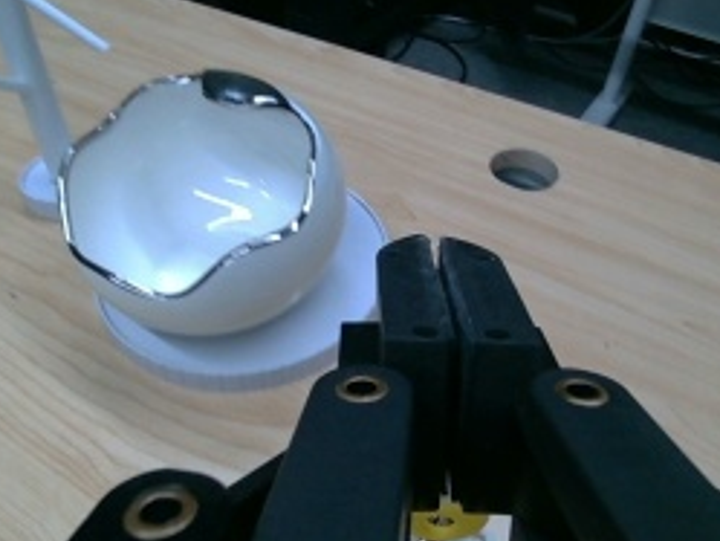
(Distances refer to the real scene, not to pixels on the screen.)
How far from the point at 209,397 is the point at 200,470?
0.038 meters

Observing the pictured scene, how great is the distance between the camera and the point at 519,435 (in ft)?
0.261

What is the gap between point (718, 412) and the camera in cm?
31.4

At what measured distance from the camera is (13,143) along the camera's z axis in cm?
45.9

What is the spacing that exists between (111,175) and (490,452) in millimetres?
298

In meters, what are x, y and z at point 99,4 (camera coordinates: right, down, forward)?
(-0.251, -0.257, 0.613)

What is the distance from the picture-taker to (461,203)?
0.421 m

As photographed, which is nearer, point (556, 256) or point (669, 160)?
point (556, 256)

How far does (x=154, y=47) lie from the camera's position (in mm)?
557

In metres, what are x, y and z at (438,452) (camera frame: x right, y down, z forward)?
(0.010, 0.024, 0.083)

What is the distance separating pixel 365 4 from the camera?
174.8 centimetres

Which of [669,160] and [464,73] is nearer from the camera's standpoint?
[669,160]

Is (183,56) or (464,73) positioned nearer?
(183,56)

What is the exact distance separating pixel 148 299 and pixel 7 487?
0.356ft

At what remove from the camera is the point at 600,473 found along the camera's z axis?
0.193 ft

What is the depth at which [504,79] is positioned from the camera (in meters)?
1.774

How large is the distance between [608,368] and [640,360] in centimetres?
2.0

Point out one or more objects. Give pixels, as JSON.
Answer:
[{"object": "yellow tag", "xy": [440, 516]}]
